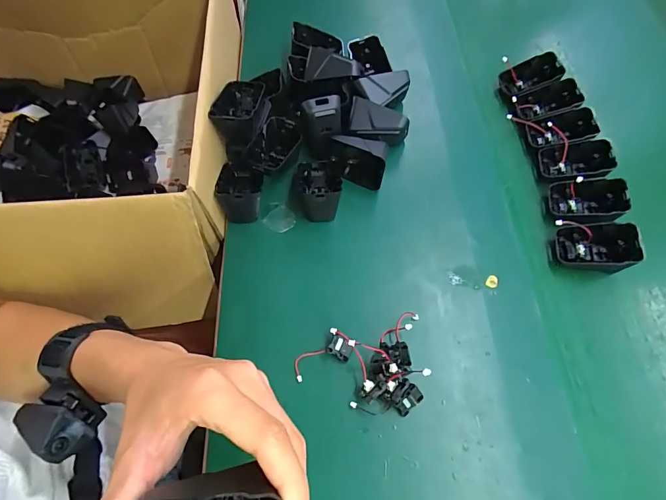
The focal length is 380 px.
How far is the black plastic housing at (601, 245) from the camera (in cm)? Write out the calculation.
Opposite edges: (547, 251), (642, 246)
Physical size ≈ 9.3 cm
Size in the image = √((642 − 547)² + (251 − 246)²) = 95 px
Depth = focal length × physical size ÷ size in the image = 380 × 9.3 ÷ 95 = 37.2 cm
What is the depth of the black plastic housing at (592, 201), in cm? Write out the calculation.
Opposite edges: (543, 206), (630, 199)
Physical size ≈ 9.1 cm
Size in the image = √((630 − 543)² + (206 − 199)²) = 87 px
Depth = focal length × physical size ÷ size in the image = 380 × 9.1 ÷ 87 = 39.7 cm
